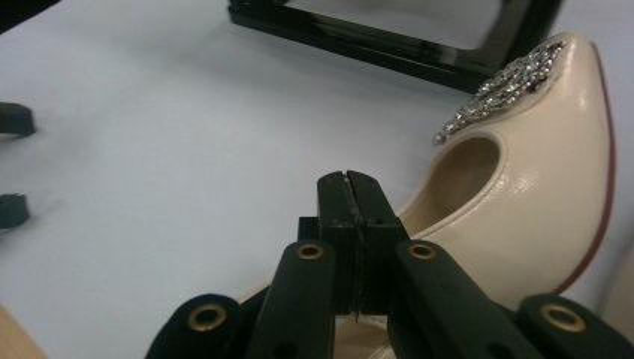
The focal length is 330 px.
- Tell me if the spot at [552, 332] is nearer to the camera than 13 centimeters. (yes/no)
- Yes
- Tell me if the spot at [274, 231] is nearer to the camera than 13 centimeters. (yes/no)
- No
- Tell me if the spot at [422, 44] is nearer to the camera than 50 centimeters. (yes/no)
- Yes
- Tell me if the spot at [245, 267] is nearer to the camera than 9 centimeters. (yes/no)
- No
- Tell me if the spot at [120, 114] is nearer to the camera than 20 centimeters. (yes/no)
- No
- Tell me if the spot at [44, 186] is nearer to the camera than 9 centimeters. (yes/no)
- No
